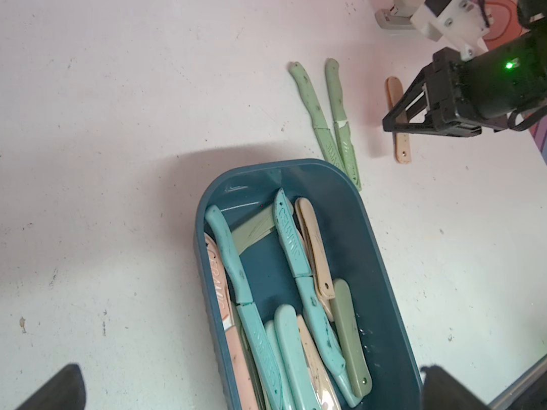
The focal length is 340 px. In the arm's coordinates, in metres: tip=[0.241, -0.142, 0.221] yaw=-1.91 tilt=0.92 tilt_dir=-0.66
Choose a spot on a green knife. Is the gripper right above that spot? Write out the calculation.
Green knife: pixel (335, 95)
Going straight down, the gripper lands at: (148, 356)
Offset right in the image: about 0.198 m
Offset up in the image: about 0.281 m
Image right, in the arm's axes = (cos(yaw), sin(yaw)) = (cos(-1.91), sin(-1.91)) = (-0.333, -0.943)
Image up, in the arm's axes = (-sin(yaw), cos(yaw)) = (0.943, -0.333)
Move = offset right * image right + offset up * image up = 0.198 * (-0.333, -0.943) + 0.281 * (0.943, -0.333) = (0.199, -0.280) m
Goal = tip + move = (0.241, -0.142) + (0.199, -0.280) = (0.440, -0.422) m
Distance to move = sqrt(0.199^2 + (-0.280)^2) = 0.344 m
Lined up (within 0.02 m)? 0.344 >= 0.02, so no
